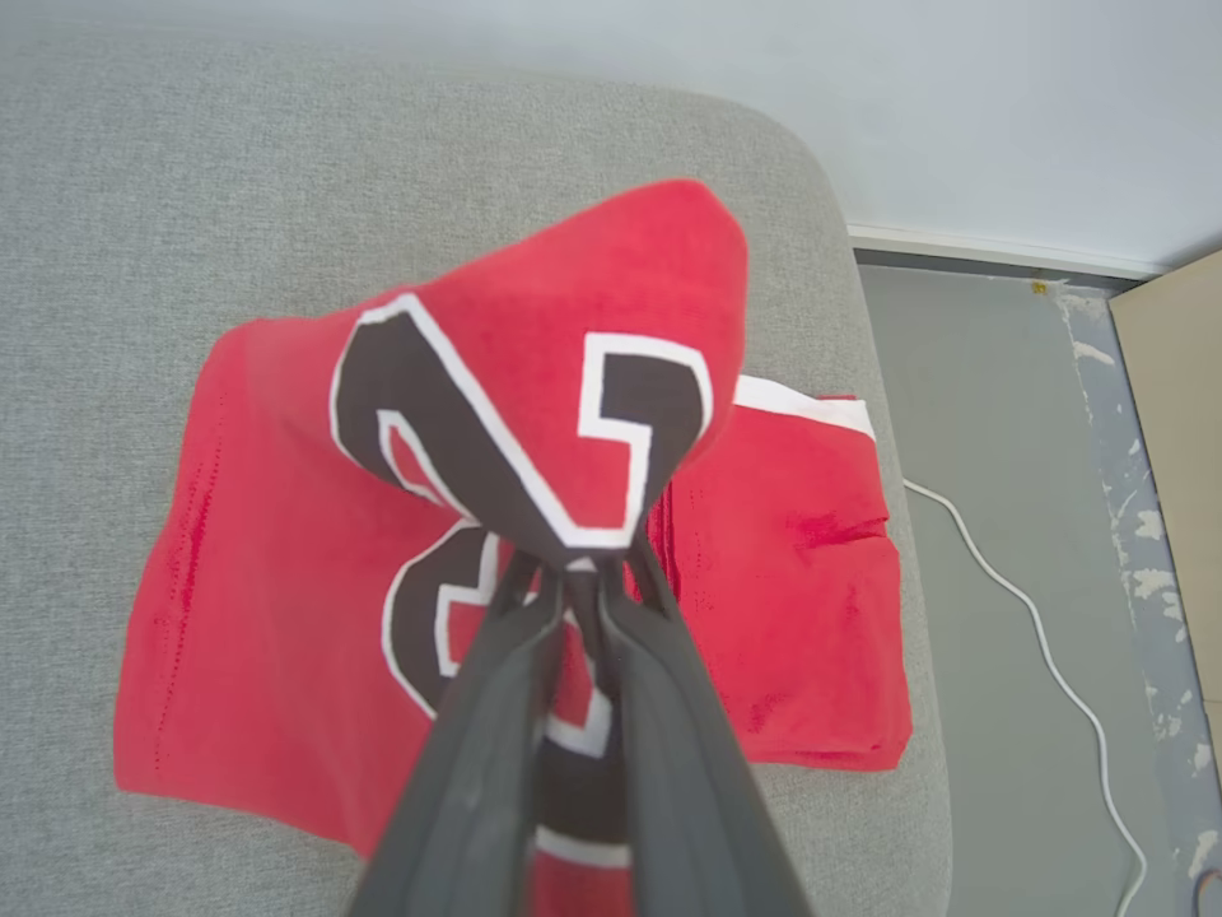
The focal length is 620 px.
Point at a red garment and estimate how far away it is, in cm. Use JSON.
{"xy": [260, 613], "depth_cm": 22.1}
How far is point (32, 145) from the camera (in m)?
0.237
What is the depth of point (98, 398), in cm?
22.3
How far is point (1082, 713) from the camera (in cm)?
71.6
